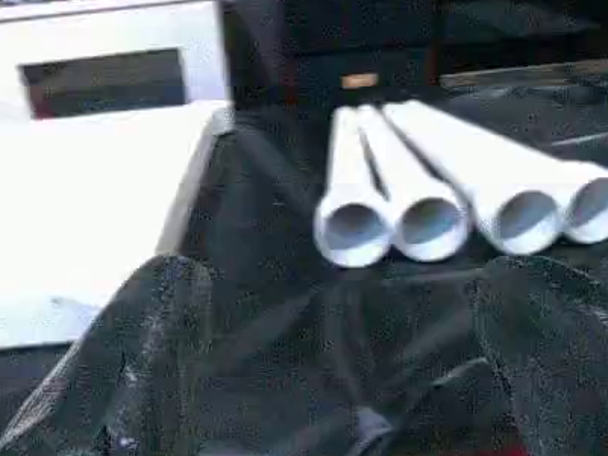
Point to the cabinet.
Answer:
(21,50)

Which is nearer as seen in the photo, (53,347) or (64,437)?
(64,437)

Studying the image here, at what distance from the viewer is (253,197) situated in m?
0.566

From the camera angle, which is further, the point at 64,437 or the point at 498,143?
the point at 498,143

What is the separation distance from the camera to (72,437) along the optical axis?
58mm

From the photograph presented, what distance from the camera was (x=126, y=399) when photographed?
0.063 m

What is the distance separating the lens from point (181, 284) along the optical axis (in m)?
0.085

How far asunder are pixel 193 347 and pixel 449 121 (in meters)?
0.583

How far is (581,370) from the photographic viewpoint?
72 mm

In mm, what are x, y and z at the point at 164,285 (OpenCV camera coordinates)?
(-19, 8, 83)

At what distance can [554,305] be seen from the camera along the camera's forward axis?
0.080 meters

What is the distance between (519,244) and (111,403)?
0.379 meters

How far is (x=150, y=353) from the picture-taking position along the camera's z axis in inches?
2.76

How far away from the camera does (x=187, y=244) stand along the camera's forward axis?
48.6 centimetres

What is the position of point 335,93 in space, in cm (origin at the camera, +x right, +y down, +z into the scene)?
(5.0, -21.9, 97.6)

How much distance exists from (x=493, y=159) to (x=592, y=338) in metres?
0.425

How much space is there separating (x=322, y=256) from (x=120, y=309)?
36.5 centimetres
